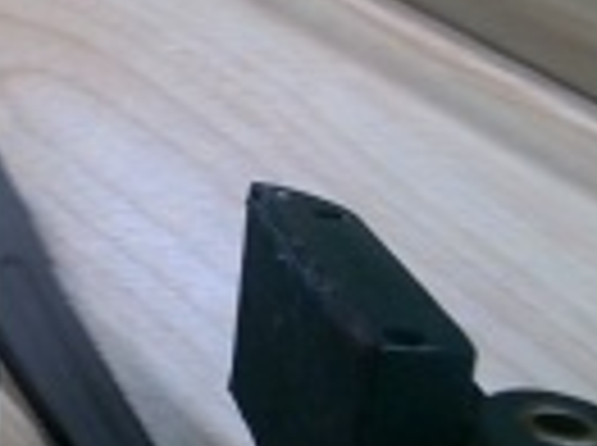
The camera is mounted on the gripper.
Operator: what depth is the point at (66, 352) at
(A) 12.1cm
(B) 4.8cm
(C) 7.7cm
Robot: A
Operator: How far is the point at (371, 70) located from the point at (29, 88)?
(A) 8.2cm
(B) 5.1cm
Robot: B
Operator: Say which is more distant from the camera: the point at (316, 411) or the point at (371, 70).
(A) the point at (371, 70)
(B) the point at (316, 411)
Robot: A
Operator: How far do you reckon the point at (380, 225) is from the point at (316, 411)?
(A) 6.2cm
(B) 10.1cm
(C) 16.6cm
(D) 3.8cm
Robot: A
